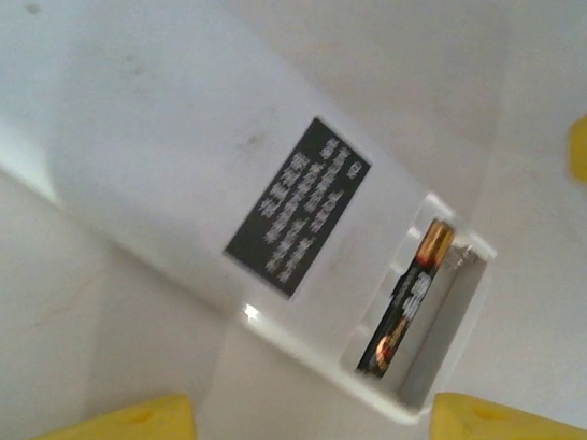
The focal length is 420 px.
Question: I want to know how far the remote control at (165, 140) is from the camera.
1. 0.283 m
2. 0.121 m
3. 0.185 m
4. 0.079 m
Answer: 4

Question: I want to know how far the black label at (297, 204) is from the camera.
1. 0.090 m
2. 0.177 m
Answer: 1

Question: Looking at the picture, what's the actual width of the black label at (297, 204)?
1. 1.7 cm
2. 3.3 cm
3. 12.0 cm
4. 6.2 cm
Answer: 1

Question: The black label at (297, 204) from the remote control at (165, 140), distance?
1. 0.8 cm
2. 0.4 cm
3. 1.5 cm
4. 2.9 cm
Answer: 4

